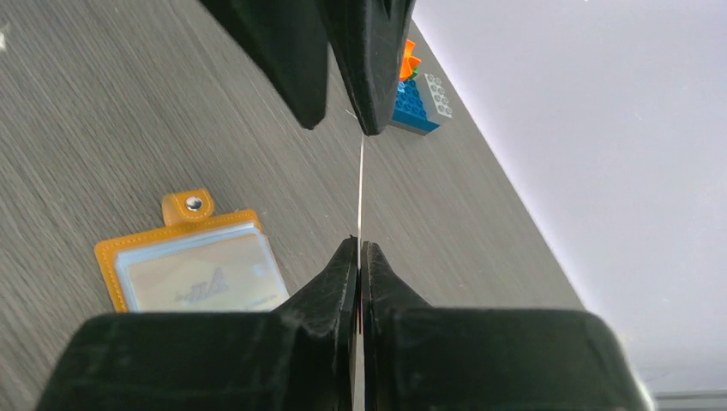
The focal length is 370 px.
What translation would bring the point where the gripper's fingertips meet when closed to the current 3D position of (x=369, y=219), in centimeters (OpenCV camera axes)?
(0.6, -0.4, 22.4)

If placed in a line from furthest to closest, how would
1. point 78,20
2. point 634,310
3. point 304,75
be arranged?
1. point 634,310
2. point 78,20
3. point 304,75

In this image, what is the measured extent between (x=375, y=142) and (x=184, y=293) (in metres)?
0.278

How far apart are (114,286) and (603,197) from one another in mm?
694

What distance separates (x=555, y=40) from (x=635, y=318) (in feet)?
1.682

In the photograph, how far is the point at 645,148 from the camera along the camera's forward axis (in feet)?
1.880

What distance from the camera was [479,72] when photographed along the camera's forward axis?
2.184ft

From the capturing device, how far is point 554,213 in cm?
68.2

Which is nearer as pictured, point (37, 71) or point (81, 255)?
point (81, 255)

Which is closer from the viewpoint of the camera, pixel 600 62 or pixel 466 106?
pixel 600 62

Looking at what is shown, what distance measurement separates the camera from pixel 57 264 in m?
0.192

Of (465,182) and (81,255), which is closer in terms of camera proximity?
(81,255)

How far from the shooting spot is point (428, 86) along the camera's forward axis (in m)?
0.487

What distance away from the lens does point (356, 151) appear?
0.403 meters

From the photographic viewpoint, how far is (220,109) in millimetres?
302

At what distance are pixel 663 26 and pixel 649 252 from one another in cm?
35.1

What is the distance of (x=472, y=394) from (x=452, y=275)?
41.9cm

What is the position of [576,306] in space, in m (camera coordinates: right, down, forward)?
(0.379, 0.180, 0.662)

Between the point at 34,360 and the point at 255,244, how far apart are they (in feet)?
0.419

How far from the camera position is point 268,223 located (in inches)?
11.44

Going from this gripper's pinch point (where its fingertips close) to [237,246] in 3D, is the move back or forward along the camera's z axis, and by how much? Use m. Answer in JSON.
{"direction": "forward", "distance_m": 0.104}

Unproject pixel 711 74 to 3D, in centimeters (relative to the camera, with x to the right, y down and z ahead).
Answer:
(47.4, -18.3, 50.5)

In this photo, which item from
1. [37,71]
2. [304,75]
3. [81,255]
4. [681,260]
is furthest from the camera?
[681,260]

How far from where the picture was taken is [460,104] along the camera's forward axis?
66.3cm

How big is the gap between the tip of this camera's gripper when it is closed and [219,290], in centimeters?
12.7

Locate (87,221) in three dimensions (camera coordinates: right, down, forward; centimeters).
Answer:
(-15.7, 0.8, 20.8)

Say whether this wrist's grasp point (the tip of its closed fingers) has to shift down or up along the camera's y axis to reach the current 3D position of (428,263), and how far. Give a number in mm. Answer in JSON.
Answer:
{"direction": "down", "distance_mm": 46}
